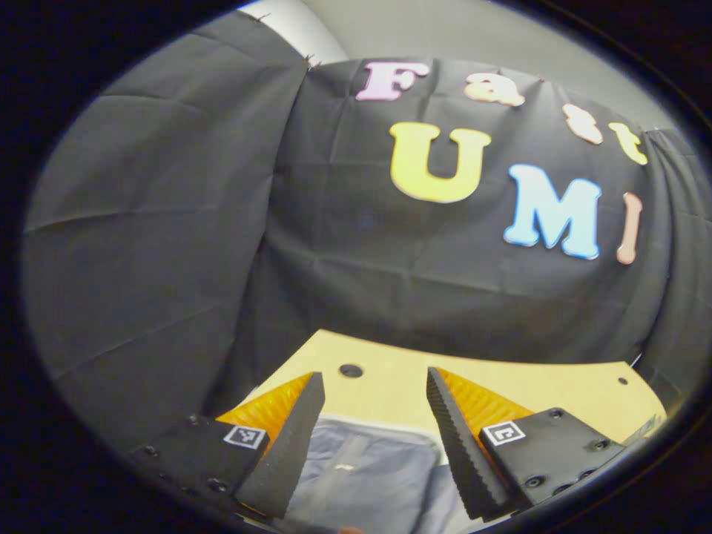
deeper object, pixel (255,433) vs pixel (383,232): Pixel (383,232)
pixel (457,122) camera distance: 24.9 inches
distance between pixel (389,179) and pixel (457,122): 14.3 inches
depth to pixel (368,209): 30.6 inches
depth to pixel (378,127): 28.3 inches
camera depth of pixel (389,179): 29.0 inches
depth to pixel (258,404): 3.6 inches
